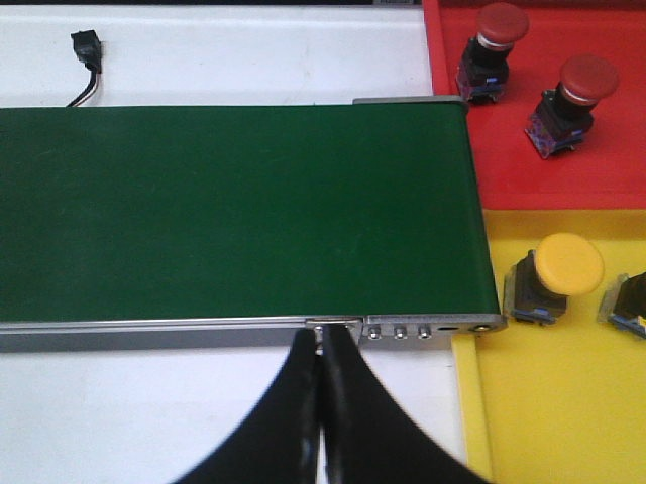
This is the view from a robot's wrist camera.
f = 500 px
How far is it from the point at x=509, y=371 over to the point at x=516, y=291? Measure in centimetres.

It comes to 5.3 cm.

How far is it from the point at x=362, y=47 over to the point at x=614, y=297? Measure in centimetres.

It comes to 28.7 cm.

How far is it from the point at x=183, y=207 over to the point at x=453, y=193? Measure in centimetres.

It comes to 16.8 cm.

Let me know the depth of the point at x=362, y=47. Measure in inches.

Its depth is about 17.8 in.

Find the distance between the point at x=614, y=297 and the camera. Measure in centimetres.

Looks like 33.3 cm.

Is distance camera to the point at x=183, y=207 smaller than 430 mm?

Yep.

